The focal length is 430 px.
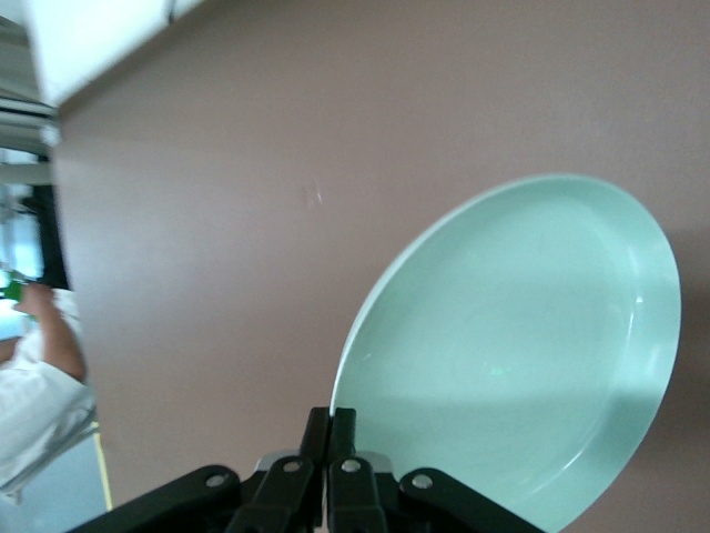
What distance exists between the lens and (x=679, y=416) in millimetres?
320

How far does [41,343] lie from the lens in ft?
3.949

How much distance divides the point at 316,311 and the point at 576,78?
34.7cm

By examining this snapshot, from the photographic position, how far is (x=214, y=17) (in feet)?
1.793

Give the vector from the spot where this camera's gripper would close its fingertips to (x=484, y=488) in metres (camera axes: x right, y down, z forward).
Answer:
(0.067, 0.036, 0.030)

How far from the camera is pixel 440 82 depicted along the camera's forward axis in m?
0.390

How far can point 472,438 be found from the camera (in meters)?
0.186

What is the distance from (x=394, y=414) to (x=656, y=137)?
28.4 centimetres

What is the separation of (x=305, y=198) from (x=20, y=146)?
810 millimetres

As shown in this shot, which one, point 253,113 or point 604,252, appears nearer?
point 604,252

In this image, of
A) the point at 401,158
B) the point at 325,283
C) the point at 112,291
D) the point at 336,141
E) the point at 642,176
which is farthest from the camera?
the point at 112,291

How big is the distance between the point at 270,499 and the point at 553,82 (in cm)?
35.9

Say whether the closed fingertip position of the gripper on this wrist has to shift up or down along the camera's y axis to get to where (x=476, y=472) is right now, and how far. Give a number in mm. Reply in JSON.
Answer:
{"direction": "down", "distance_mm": 28}

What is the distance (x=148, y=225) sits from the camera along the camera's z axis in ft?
2.304

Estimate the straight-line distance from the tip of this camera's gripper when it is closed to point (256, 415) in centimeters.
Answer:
48.5

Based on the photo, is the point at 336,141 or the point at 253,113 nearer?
the point at 336,141

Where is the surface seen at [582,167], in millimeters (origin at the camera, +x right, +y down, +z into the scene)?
(176, -82, 334)

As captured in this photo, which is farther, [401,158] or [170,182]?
[170,182]

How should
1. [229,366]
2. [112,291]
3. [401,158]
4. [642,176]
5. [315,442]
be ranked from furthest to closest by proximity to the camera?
[112,291]
[229,366]
[401,158]
[642,176]
[315,442]

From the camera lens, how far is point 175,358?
71.0 centimetres

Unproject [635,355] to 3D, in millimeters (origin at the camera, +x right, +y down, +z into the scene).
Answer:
(127, 39, 195)

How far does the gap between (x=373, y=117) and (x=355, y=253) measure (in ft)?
0.468

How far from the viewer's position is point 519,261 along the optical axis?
0.550ft

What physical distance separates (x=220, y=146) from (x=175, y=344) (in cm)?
33.7

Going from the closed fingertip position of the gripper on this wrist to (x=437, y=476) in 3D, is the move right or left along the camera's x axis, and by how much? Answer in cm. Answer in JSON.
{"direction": "right", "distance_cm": 3.1}

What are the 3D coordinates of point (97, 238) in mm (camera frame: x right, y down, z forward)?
(-498, -63, 813)

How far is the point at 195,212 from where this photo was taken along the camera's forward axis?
0.625 metres
